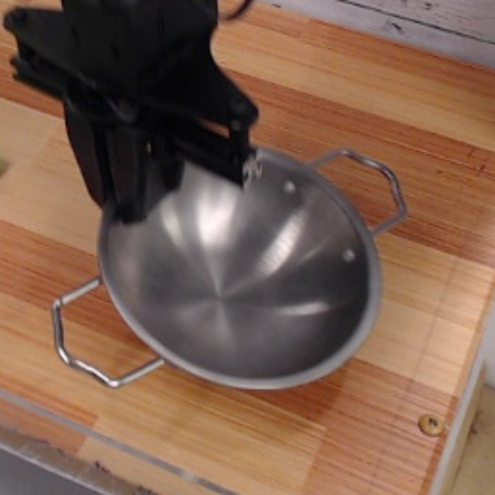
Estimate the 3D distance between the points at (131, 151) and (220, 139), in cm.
3.0
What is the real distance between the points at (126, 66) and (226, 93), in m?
0.032
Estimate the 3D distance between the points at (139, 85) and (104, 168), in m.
0.053
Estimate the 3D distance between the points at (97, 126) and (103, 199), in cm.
3.5
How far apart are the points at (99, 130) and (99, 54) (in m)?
0.040
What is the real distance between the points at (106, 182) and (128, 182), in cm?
2.2
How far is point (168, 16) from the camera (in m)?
0.368
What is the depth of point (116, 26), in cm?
35.3
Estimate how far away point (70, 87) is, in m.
0.395
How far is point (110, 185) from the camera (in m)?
0.423
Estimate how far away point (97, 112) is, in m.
0.396
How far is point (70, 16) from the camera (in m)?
0.366
